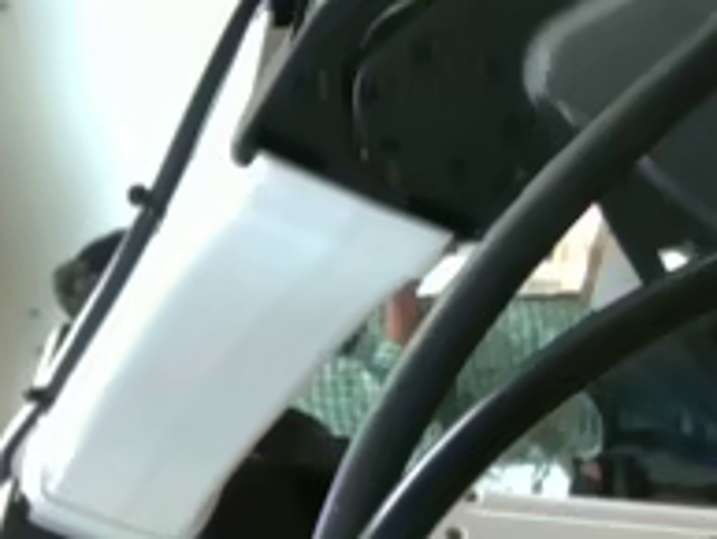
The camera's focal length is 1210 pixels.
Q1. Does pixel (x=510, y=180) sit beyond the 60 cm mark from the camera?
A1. no

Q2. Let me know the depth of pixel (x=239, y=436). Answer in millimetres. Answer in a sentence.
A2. The distance between the lens and pixel (x=239, y=436) is 328 mm.

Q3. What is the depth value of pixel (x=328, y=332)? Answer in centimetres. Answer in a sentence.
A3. From where the picture was taken, pixel (x=328, y=332) is about 29.1 cm away.

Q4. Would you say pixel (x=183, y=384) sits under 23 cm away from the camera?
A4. no

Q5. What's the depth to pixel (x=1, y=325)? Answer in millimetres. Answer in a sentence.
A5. The z-distance from the camera to pixel (x=1, y=325) is 2856 mm.

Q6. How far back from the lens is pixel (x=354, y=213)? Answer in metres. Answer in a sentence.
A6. The distance from the camera to pixel (x=354, y=213) is 0.254 m.

